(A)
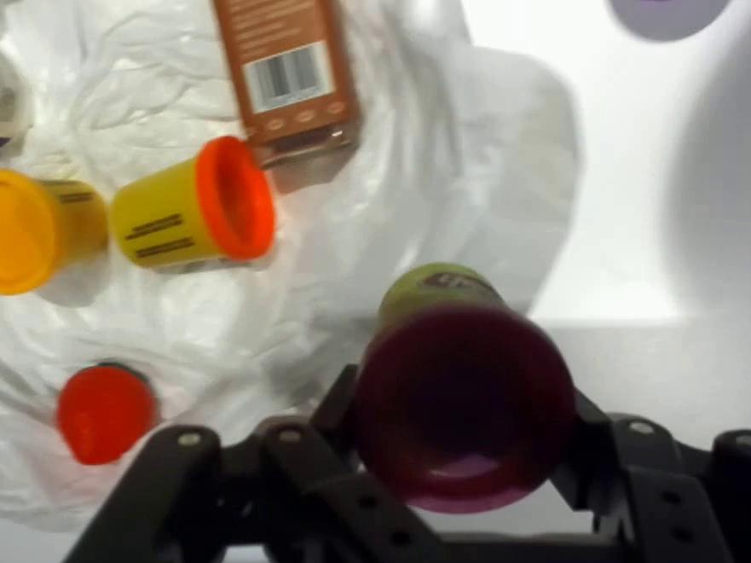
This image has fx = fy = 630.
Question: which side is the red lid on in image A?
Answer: Left

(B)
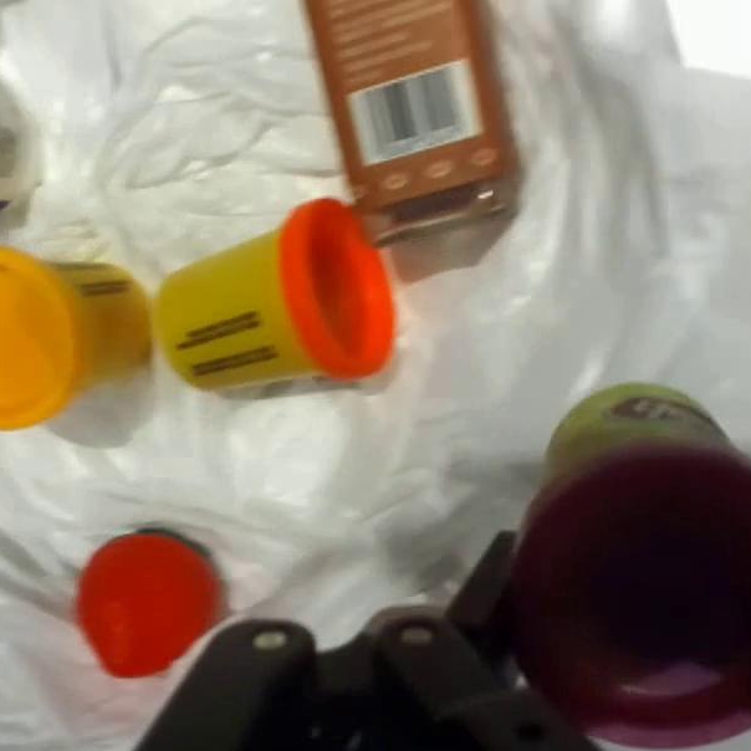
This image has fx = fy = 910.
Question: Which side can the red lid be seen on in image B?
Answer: Left

